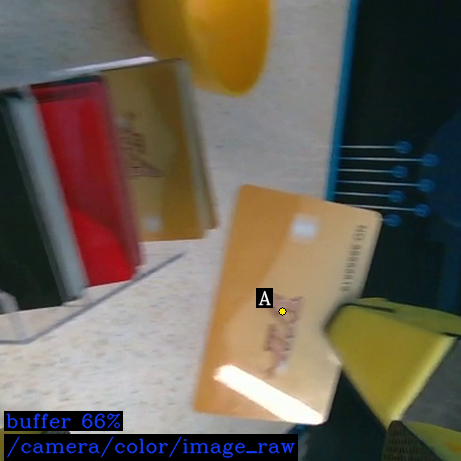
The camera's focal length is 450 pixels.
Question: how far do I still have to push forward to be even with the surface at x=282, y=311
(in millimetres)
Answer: 75

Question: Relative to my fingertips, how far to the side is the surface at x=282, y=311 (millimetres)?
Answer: 20 to the right

